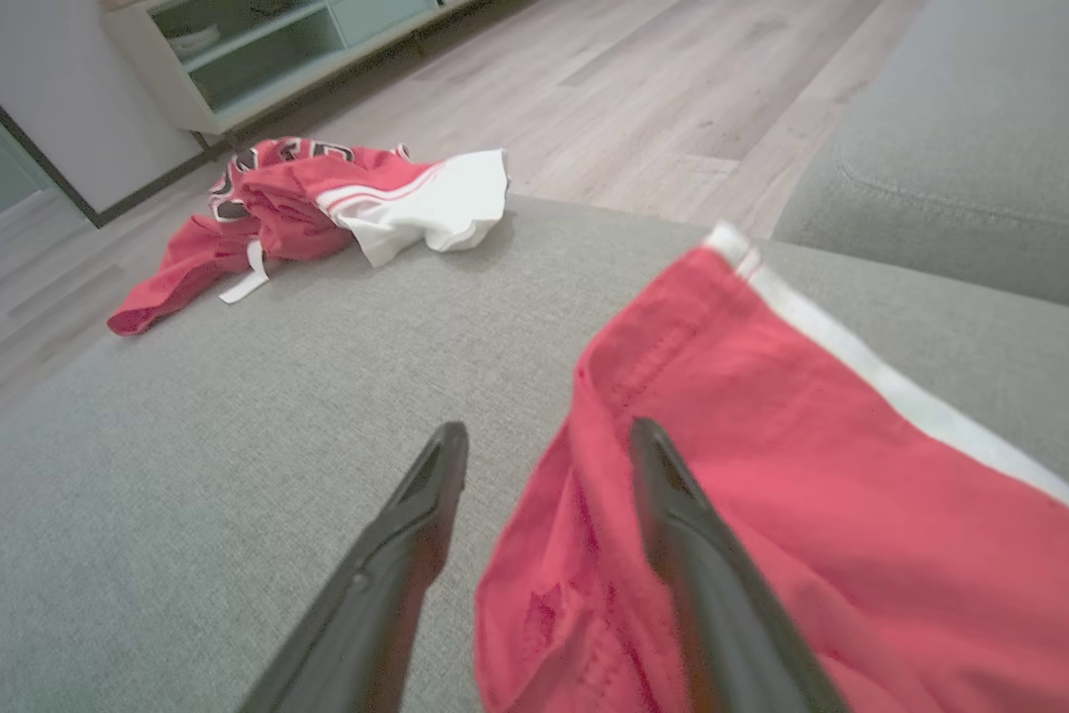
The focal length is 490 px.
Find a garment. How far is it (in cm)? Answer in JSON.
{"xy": [308, 196], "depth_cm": 32.2}
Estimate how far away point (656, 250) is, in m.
0.292
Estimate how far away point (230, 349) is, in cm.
31.5
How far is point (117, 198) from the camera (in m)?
1.643
